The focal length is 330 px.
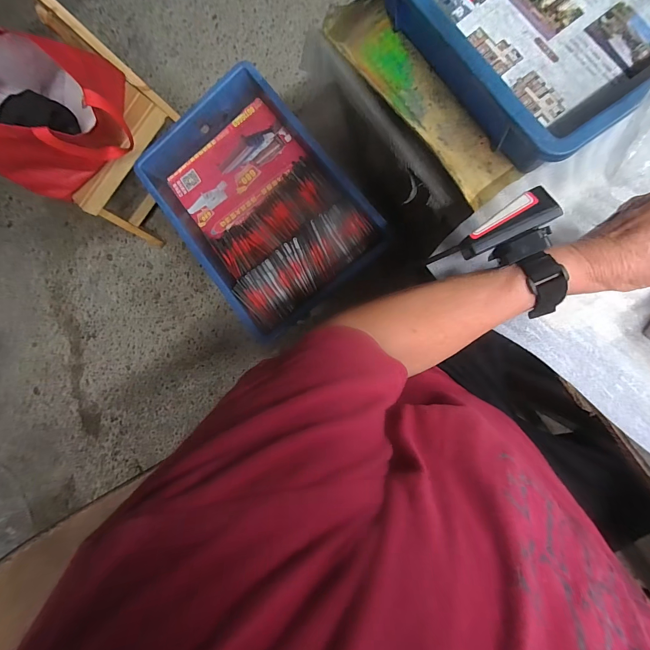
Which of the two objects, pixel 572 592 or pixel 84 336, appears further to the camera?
pixel 84 336

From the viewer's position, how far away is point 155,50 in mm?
1021

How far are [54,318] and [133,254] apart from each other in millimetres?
338

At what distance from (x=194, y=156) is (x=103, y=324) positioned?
66.7 cm

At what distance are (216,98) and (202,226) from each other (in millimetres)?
230

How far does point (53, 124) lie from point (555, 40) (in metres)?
0.78

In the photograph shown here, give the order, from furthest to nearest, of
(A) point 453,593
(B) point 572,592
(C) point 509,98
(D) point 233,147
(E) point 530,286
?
(D) point 233,147 → (C) point 509,98 → (E) point 530,286 → (B) point 572,592 → (A) point 453,593

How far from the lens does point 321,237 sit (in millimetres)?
552

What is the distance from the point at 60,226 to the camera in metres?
1.07

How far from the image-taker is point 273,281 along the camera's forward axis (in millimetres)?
565

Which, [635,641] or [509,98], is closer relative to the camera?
[635,641]

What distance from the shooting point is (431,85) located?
0.36 meters

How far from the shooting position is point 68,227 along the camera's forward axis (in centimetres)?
106.8

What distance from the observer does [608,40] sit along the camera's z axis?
32.4cm

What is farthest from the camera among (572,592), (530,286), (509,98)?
(509,98)

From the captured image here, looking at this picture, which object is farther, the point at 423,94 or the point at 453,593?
the point at 423,94

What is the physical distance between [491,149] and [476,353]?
23.3 cm

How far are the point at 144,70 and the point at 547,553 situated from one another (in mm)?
1426

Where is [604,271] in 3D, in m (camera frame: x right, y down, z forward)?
(0.210, -0.040, 0.243)

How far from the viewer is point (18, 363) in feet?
3.50

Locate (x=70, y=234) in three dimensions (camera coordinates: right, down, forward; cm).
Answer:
(-82.2, -29.5, 106.5)

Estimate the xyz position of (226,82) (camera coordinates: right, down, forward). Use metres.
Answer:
(-0.175, -0.434, 0.577)

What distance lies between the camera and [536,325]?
0.32m
